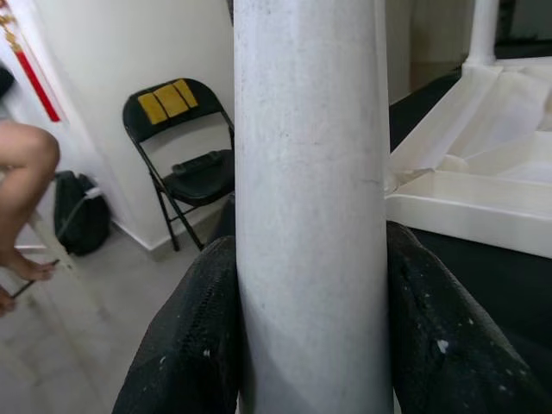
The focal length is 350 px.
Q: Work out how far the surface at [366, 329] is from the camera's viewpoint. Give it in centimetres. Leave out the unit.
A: 6.7
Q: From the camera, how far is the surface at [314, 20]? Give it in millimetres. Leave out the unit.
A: 64
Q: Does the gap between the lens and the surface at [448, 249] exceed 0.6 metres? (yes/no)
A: no
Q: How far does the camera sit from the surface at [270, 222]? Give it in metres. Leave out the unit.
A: 0.067
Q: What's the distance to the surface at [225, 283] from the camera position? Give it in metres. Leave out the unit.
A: 0.070
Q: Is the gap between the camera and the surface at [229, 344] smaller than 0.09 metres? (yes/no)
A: yes
